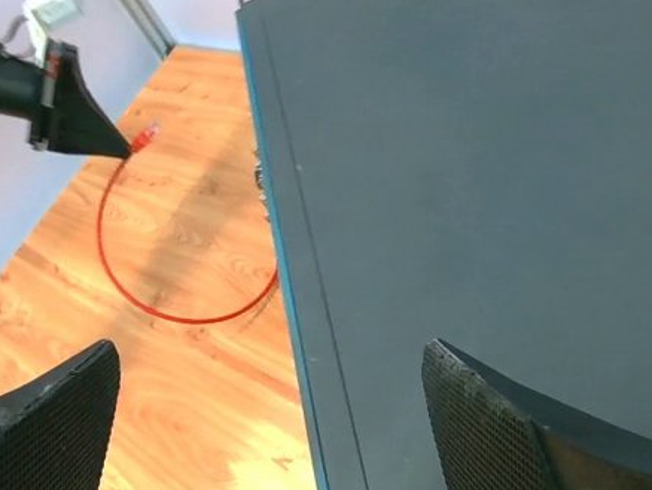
Prompt: Along the viewing direction, how far away is the spot at (545, 180) (millimetres)? Answer in JSON.
Response: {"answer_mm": 265}

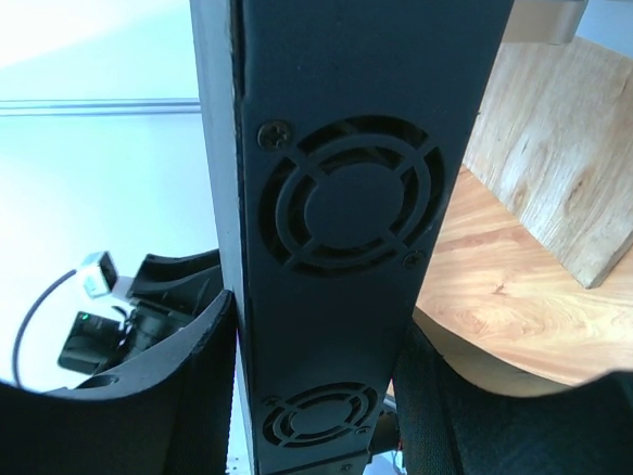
Prompt: Along the viewing direction, how far away is the spot at (110, 53) (millimetres)? Answer in JSON.
Response: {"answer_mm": 823}

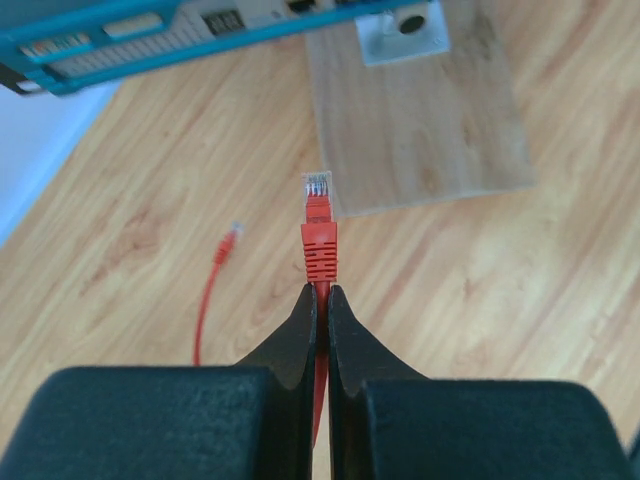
Prompt: Along the viewing direction, how far away is the spot at (300, 289) (millimetres)? Answer in JSON.
Response: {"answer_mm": 435}

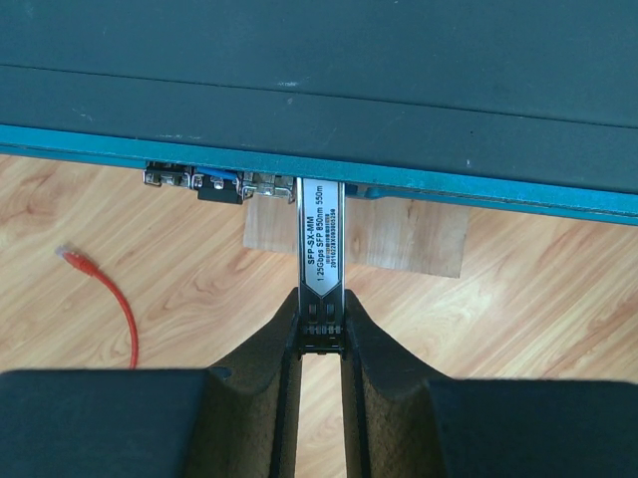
Prompt: Along the viewing direction, how far away is the spot at (148, 181) (millimetres)? Answer in JSON.
Response: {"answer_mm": 109}

